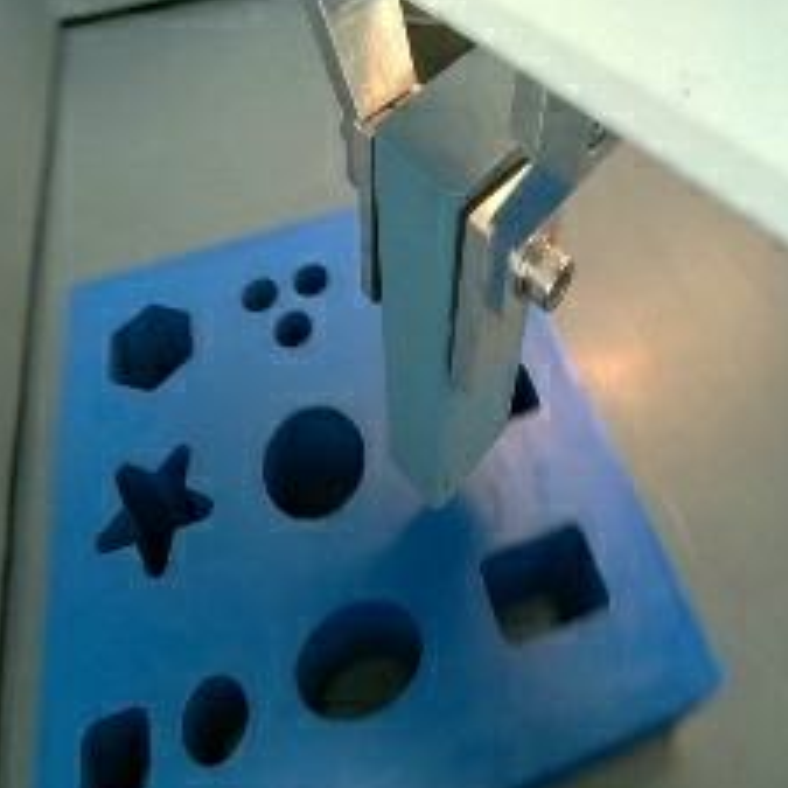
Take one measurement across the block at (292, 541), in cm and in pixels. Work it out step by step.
Physical size ~ 23.7 cm
Edge pixels: (54, 541), (656, 541)
Apparent size = 656 - 54 = 602 px
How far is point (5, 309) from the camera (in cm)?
32.4
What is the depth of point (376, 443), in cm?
23.5
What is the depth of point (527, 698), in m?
0.186
